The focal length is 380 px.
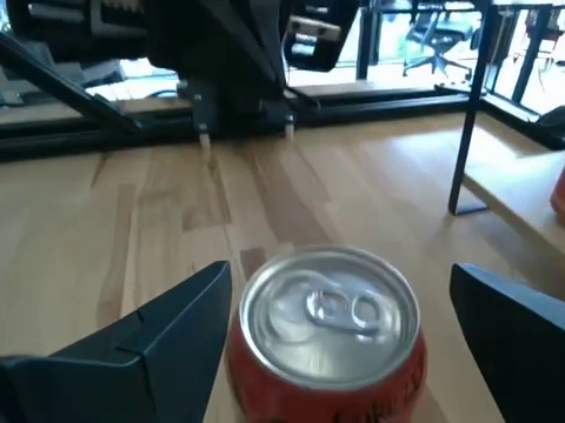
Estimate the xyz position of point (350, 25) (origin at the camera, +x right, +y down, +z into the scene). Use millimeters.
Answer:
(46, -125, 253)

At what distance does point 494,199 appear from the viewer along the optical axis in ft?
0.976

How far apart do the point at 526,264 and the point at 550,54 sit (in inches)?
164.81

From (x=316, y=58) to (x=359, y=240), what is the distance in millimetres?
152

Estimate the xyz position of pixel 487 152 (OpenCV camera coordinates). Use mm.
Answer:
(257, -74, 458)

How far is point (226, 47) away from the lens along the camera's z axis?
7.41 inches

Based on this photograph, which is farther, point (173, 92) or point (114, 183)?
point (173, 92)

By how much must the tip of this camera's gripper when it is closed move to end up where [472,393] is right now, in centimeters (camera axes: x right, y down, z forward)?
(9.0, 8.6, 10.4)

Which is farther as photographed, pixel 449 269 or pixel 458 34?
pixel 458 34

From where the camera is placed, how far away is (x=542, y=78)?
328.9cm

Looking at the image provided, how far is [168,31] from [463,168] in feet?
0.847

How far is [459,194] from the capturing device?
0.342m

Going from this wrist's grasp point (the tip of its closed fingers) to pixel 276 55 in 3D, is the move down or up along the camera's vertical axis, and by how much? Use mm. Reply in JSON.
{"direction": "up", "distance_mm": 94}

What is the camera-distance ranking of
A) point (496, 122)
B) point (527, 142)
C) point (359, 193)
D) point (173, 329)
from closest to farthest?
point (173, 329) < point (359, 193) < point (527, 142) < point (496, 122)

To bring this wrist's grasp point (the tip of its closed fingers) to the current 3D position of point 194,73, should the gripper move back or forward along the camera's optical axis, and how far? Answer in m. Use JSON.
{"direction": "forward", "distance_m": 0.099}

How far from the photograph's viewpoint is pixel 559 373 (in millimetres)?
63

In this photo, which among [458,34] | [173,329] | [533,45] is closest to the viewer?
[173,329]

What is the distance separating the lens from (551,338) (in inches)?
2.53

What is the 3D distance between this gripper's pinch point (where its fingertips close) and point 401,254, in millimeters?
218

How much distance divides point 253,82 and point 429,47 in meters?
3.650

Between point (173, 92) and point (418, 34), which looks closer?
point (173, 92)

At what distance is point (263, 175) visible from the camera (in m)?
0.421

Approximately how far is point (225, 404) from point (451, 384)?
131 millimetres

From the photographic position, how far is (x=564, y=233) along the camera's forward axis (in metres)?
0.256

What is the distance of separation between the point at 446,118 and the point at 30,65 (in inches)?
20.52

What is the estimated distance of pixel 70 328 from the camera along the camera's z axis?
0.263 m

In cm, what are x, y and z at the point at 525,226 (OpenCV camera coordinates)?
(18.1, 1.1, 27.0)
